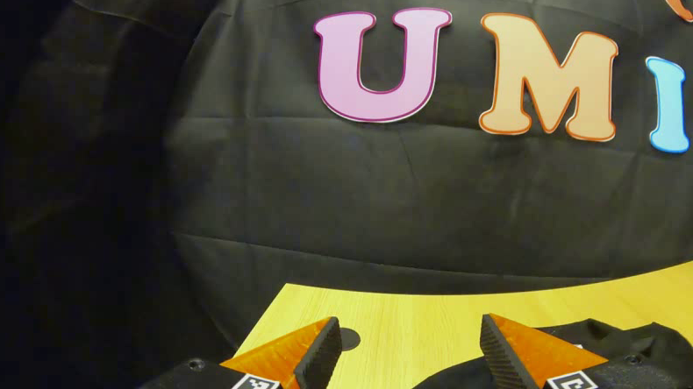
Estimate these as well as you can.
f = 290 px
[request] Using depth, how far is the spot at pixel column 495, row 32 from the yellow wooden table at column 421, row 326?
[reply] approx. 61.0 cm
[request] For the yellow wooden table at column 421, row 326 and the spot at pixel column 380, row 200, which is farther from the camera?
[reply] the spot at pixel column 380, row 200
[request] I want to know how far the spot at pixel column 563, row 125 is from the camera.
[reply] approx. 41.7 cm
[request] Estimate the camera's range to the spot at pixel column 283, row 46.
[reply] approx. 56.7 cm
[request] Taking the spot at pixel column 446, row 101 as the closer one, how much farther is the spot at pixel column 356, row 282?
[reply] approx. 11.2 cm
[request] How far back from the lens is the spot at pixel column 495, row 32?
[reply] approx. 40.1 cm
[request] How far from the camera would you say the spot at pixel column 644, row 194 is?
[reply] approx. 35.8 cm
